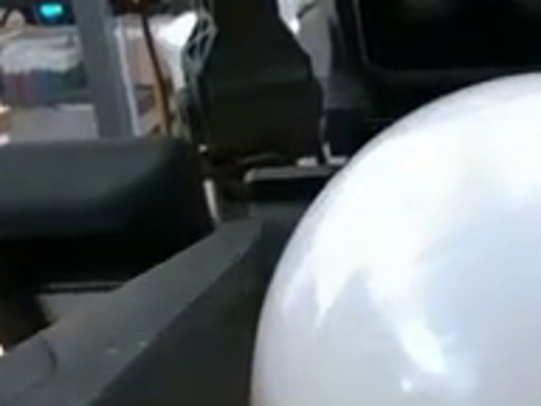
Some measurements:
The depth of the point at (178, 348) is 3.3 in.
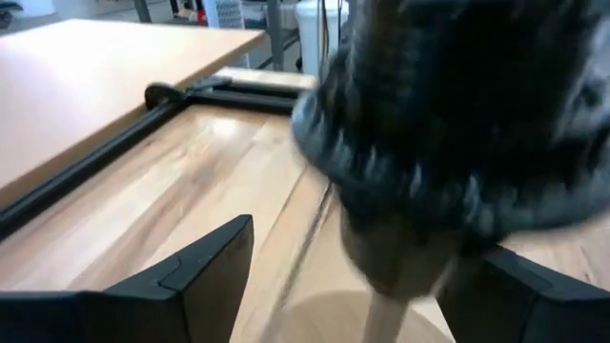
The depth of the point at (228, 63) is 30.1 in.
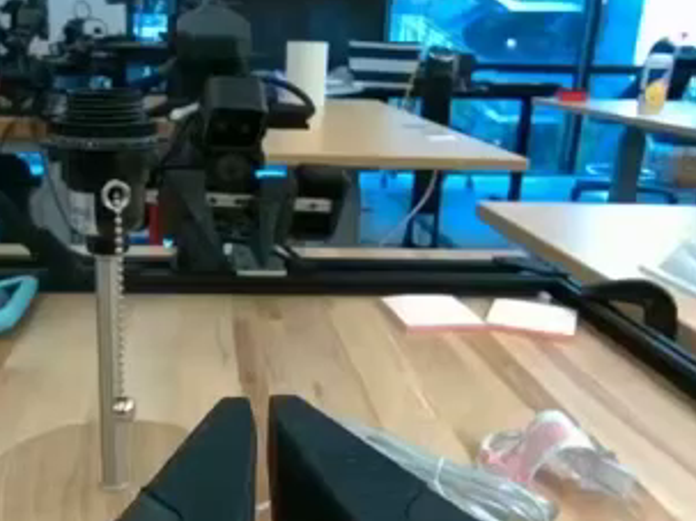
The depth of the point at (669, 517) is 19.0 in.
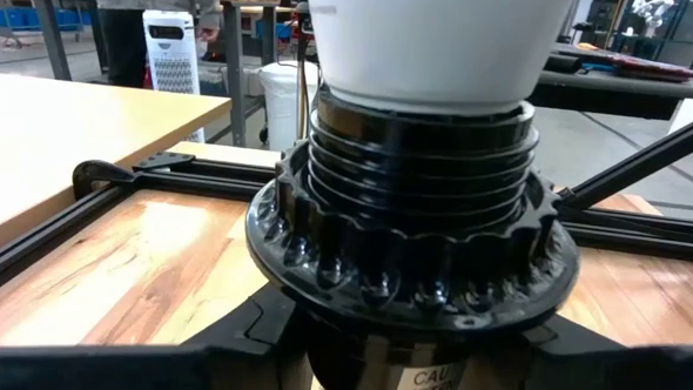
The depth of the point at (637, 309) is 14.2 in.
